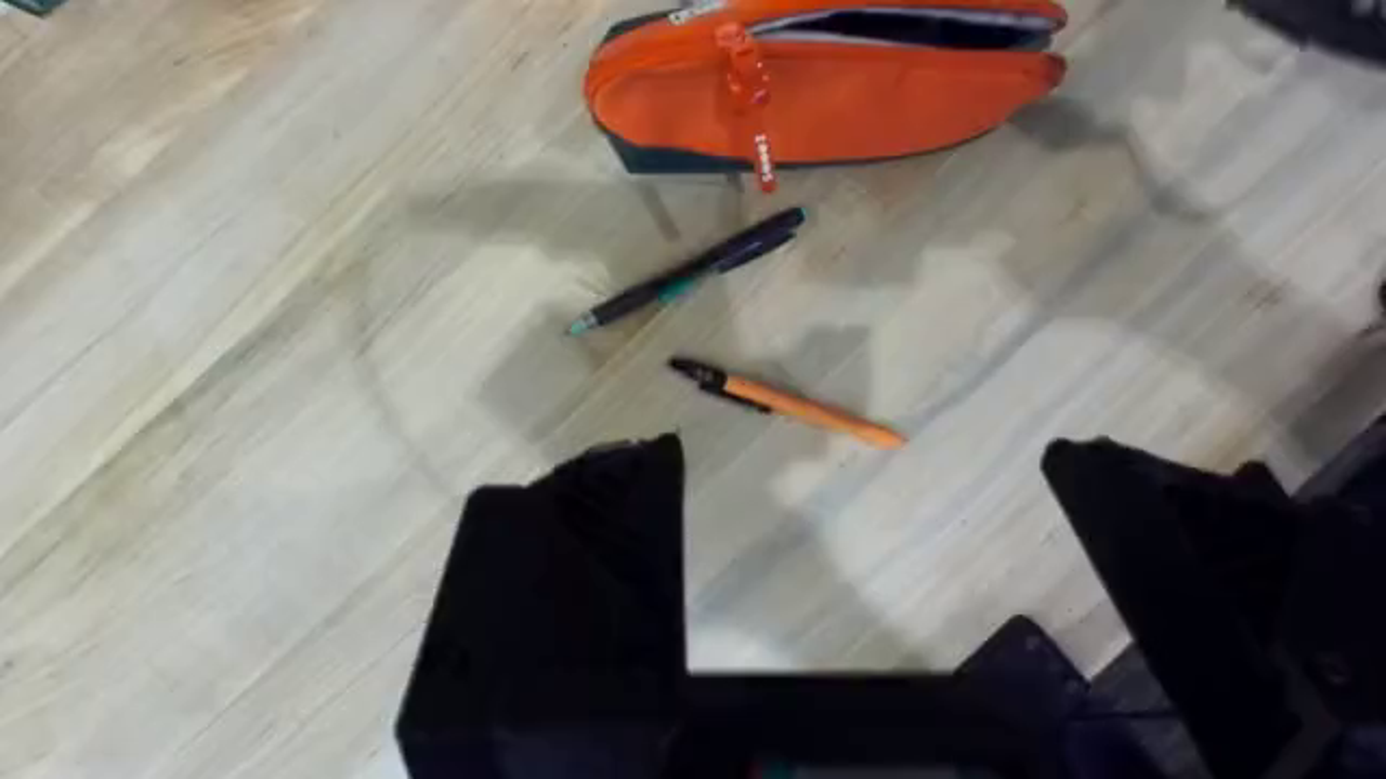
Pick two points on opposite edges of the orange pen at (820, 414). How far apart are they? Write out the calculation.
Actual size ≈ 14.2 cm
Endpoints: (671, 367), (904, 441)
Size in pixels = √((904 - 671)² + (441 - 367)²) = 244 px
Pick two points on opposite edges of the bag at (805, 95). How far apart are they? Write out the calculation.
Actual size ≈ 21.8 cm
Endpoints: (583, 95), (1040, 95)
Size in pixels = 1040 - 583 = 457 px
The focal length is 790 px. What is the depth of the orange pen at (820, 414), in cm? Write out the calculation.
Depth = focal length · actual size / size in pixels = 790 · 14.2 / 244 = 46.0 cm
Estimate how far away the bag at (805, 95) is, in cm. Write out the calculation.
Depth = focal length · actual size / size in pixels = 790 · 21.8 / 457 = 37.7 cm
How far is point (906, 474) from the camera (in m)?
0.47
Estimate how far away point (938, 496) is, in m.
0.47
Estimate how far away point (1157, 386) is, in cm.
48.0
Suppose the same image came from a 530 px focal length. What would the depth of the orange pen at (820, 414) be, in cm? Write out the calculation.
Depth = focal length · actual size / size in pixels = 530 · 14.2 / 244 = 30.8 cm
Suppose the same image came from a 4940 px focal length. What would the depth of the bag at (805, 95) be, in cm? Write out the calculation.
Depth = focal length · actual size / size in pixels = 4940 · 21.8 / 457 = 235.6 cm
